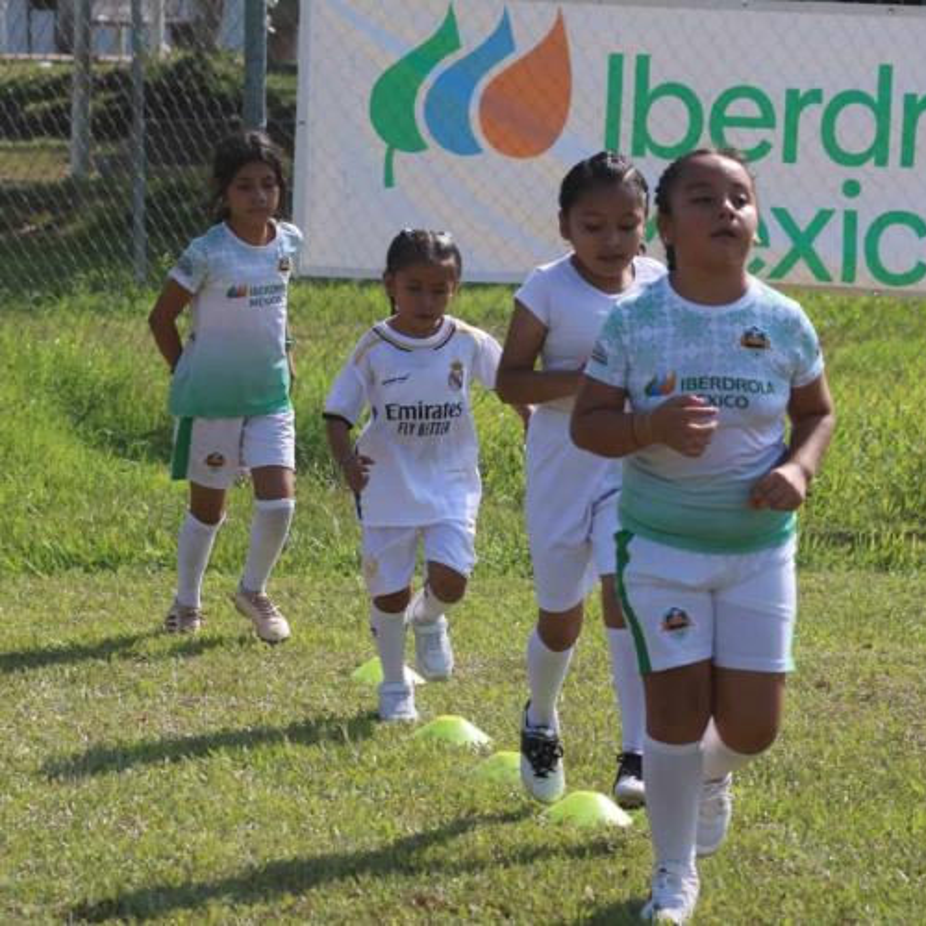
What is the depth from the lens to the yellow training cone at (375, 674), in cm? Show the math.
Opposite edges: (350, 678), (424, 679)
Real size parallel to the image plane ~ 22.9 cm
Size in pixels = sqrt((424 - 350)**2 + (679 - 678)**2) = 74 px
Focal length ~ 4200 px
Distance from the camera = focal length * real size / size in pixels = 4200 * 22.9 / 74 = 1299.7 cm
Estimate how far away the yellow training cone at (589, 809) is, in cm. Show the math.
Opposite edges: (545, 811), (631, 817)
Real size parallel to the image plane ~ 20.5 cm
Size in pixels = sqrt((631 - 545)**2 + (817 - 811)**2) = 86 px
Distance from the camera = focal length * real size / size in pixels = 4200 * 20.5 / 86 = 1001.2 cm
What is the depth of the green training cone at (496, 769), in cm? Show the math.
Opposite edges: (476, 768), (520, 768)
Real size parallel to the image plane ~ 11.4 cm
Size in pixels = 520 - 476 = 44 px
Distance from the camera = focal length * real size / size in pixels = 4200 * 11.4 / 44 = 1088.2 cm
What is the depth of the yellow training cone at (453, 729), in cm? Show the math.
Opposite edges: (420, 726), (491, 743)
Real size parallel to the image plane ~ 19.9 cm
Size in pixels = sqrt((491 - 420)**2 + (743 - 726)**2) = 73 px
Distance from the camera = focal length * real size / size in pixels = 4200 * 19.9 / 73 = 1144.9 cm
